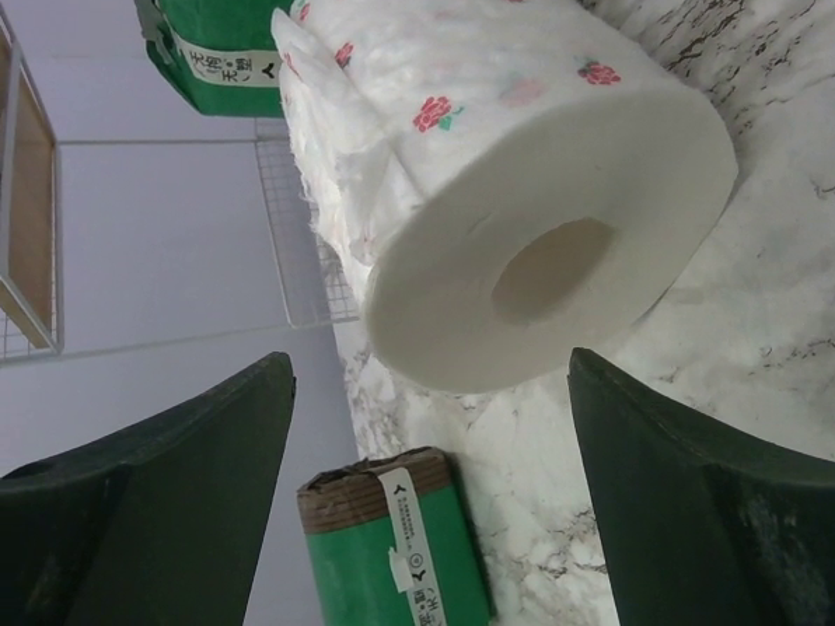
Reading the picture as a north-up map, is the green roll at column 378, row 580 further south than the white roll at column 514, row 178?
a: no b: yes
b: yes
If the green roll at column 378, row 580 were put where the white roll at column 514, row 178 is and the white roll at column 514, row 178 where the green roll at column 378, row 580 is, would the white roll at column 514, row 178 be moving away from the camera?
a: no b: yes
b: yes
